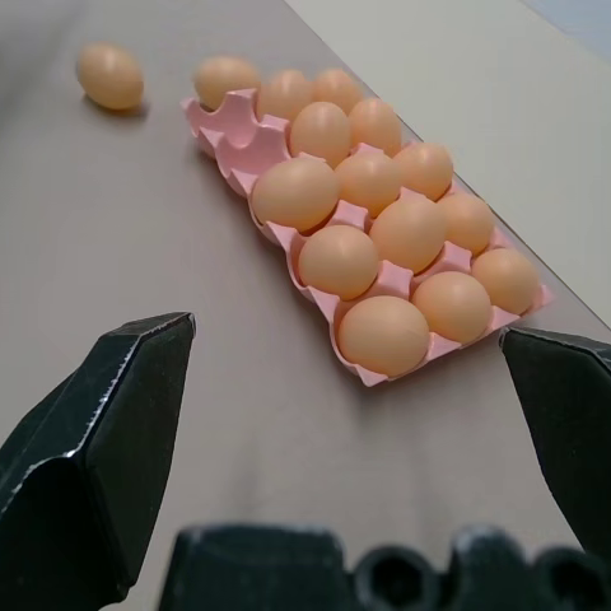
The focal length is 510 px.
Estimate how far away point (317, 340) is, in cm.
26.7
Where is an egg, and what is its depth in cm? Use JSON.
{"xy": [382, 336], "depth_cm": 22.6}
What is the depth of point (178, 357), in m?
0.092
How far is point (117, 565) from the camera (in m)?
0.065
